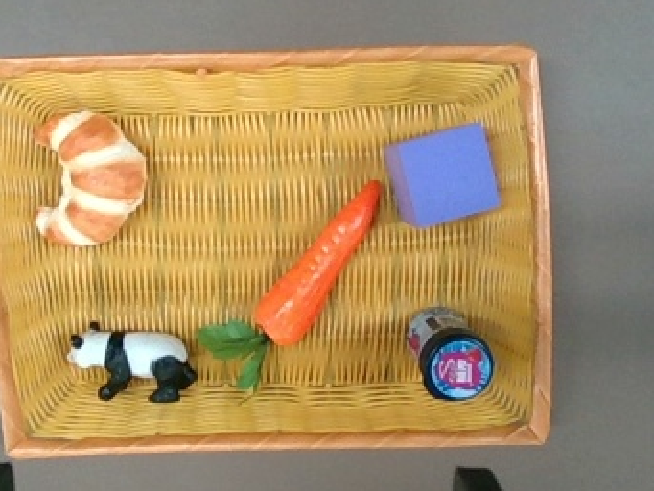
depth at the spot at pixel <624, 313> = 0.609 m
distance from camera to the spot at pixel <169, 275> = 0.575 m
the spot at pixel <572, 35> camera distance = 0.580 m
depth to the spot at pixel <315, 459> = 0.607 m
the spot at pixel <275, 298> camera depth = 0.549 m
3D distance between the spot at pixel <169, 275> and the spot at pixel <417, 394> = 0.212 m
